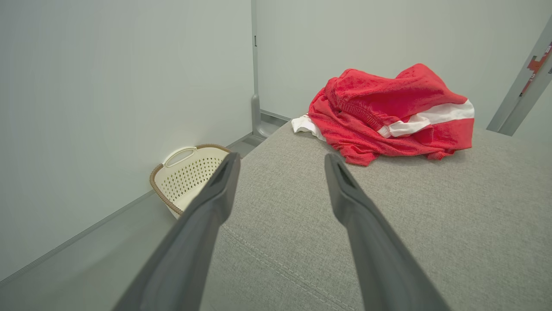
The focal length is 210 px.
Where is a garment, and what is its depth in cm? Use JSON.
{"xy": [388, 117], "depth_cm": 30.1}
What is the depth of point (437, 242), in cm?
22.2
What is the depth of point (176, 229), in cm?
6.6
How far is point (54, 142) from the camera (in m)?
0.409
